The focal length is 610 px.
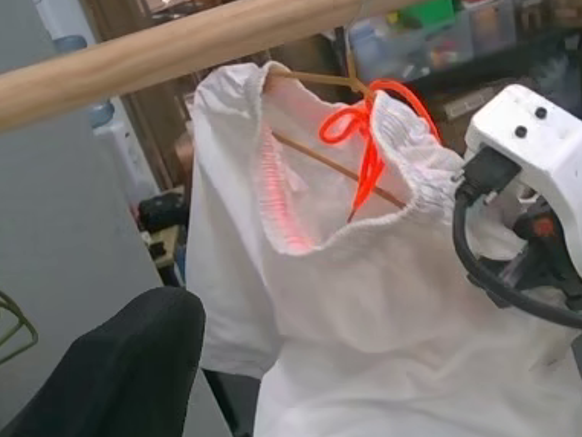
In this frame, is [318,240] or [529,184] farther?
[318,240]

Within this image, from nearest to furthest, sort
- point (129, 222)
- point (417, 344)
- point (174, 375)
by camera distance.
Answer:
point (174, 375) < point (417, 344) < point (129, 222)

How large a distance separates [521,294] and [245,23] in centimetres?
18.1

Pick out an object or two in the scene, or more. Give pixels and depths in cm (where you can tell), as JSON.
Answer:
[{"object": "shorts", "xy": [390, 370], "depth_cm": 38.5}, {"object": "wire hanger", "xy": [327, 159]}, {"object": "wooden rail", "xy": [176, 32], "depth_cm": 28.5}]

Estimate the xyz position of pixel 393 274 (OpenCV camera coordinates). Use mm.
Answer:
(62, 34, 357)

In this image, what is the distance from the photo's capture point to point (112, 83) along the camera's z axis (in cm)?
28.7

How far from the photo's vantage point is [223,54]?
291 millimetres

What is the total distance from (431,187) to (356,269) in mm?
84

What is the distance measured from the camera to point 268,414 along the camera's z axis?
41.6 centimetres

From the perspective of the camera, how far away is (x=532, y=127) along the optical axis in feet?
0.878

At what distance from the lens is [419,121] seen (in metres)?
0.338

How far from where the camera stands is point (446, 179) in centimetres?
30.5

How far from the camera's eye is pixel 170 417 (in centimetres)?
8.3

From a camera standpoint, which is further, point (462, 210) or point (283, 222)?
point (283, 222)

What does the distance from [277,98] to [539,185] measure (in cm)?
18.9

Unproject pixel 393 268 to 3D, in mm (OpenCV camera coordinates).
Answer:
(61, 30, 355)

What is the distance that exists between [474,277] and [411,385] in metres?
0.129

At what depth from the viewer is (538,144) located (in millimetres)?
262
